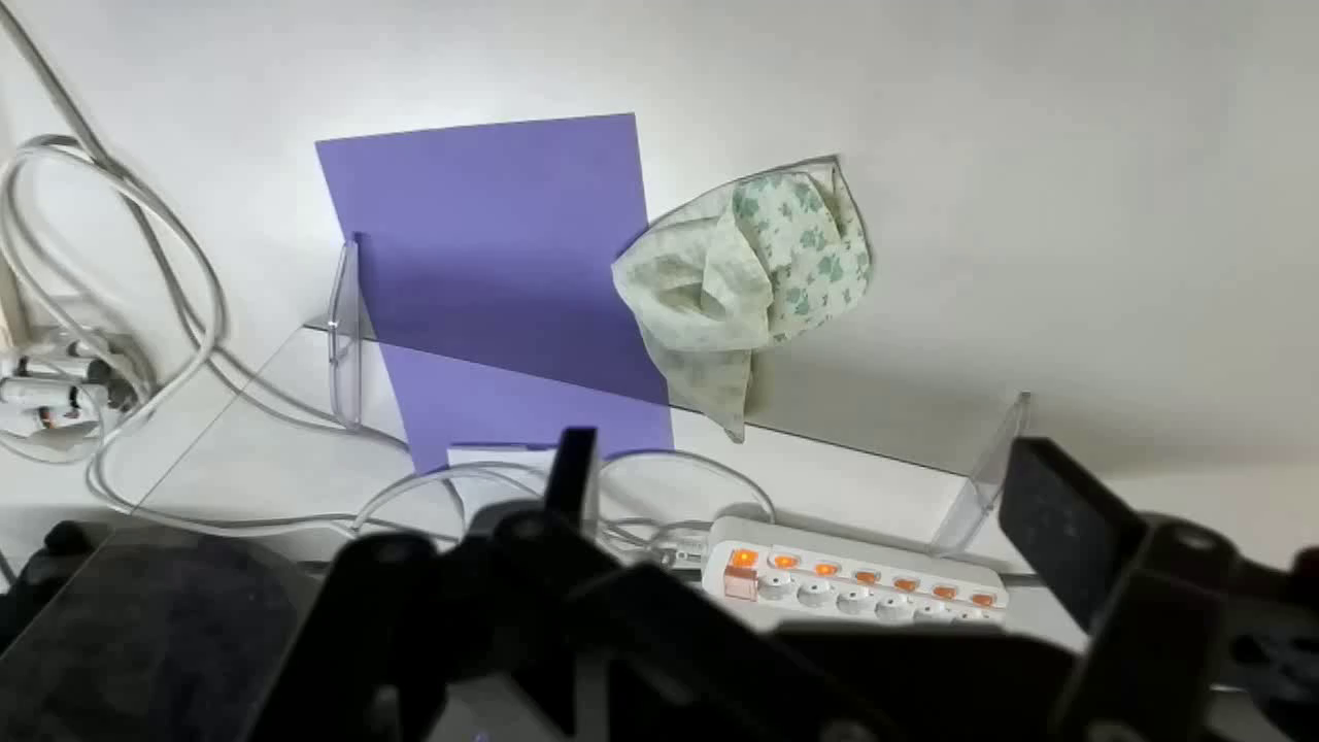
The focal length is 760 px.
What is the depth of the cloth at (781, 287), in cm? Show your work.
Real size ≈ 20.5 cm
Endpoints: (649, 354), (866, 245)
Size in pixels = √((866 − 649)² + (354 − 245)²) = 243 px
Depth = focal length × real size ÷ size in pixels = 760 × 20.5 ÷ 243 = 64.1 cm
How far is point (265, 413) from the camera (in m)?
0.735
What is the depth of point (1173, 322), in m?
0.656
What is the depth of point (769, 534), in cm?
75.7
